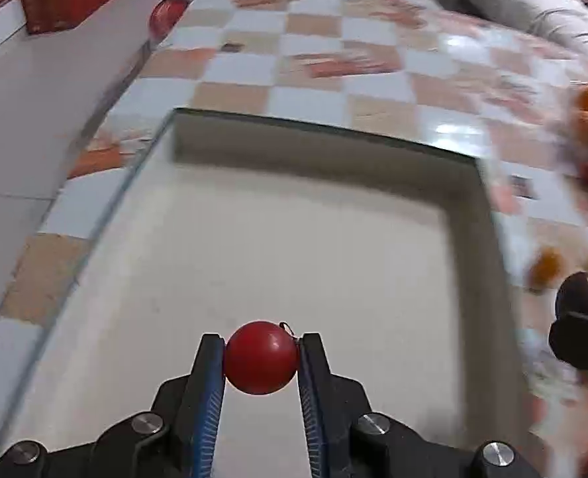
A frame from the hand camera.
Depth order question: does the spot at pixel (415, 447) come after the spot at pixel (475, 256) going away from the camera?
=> No
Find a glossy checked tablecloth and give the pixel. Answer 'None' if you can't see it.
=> (324, 54)
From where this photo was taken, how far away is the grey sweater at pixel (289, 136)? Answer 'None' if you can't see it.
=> None
